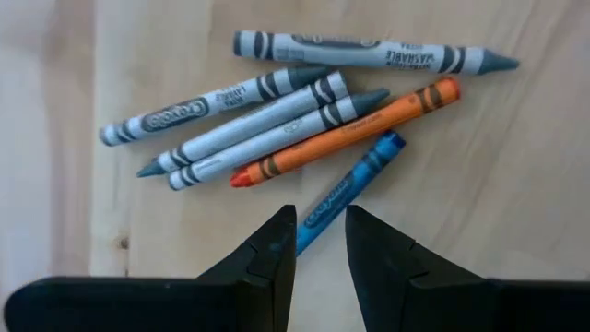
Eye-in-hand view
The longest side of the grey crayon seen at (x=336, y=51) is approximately 9.2 centimetres.
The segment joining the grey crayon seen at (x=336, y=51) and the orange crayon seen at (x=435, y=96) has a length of 3.6 centimetres.
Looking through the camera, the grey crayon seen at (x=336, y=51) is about 9.9 centimetres away.
